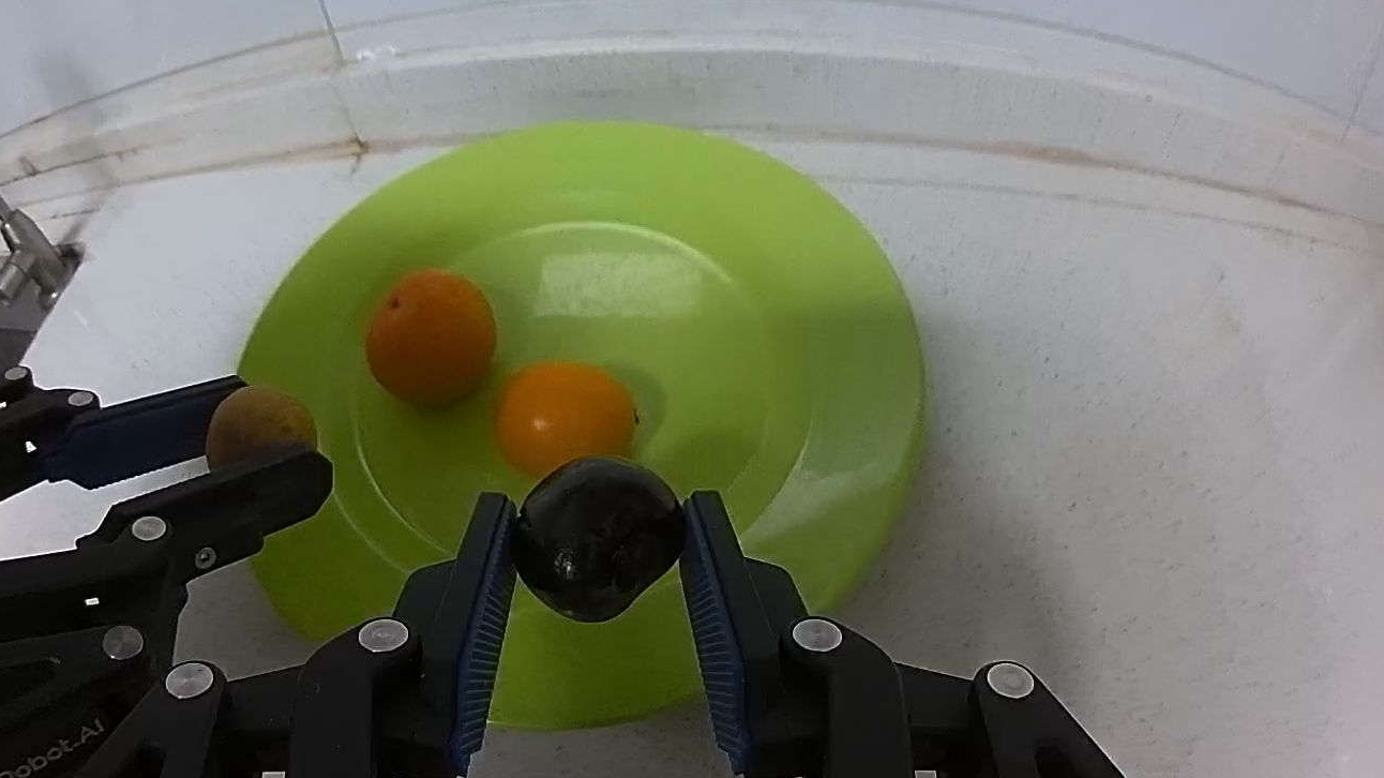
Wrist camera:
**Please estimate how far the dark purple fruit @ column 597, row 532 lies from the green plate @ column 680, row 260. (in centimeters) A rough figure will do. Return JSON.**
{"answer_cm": 14}

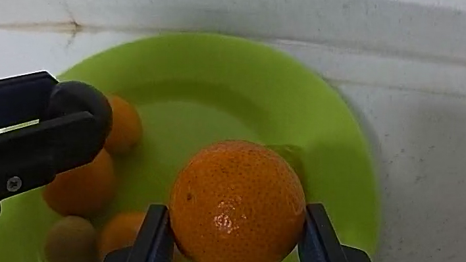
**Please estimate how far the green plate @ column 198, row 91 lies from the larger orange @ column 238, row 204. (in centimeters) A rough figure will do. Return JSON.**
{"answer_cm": 15}

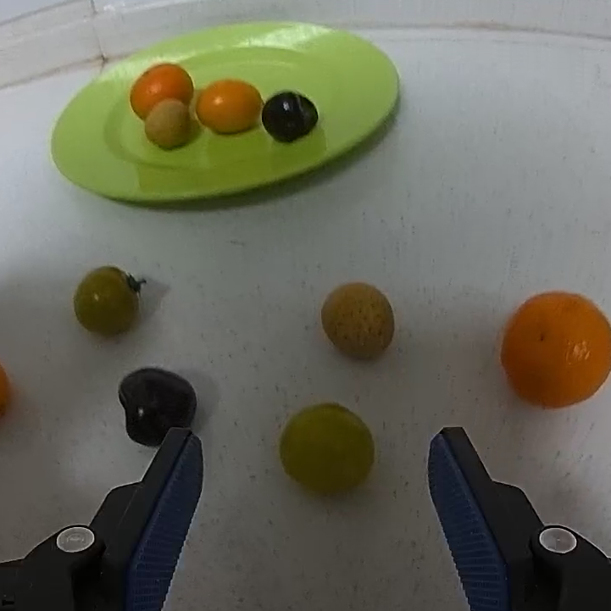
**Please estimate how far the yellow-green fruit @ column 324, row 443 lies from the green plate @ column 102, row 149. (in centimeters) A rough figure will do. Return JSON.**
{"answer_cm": 23}

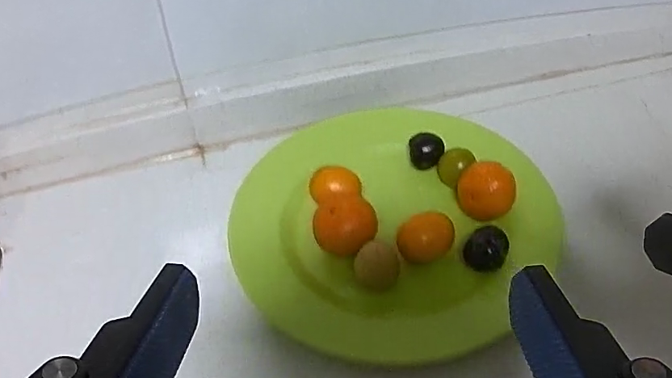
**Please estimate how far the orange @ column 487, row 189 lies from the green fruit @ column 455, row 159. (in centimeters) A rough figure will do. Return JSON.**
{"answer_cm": 4}

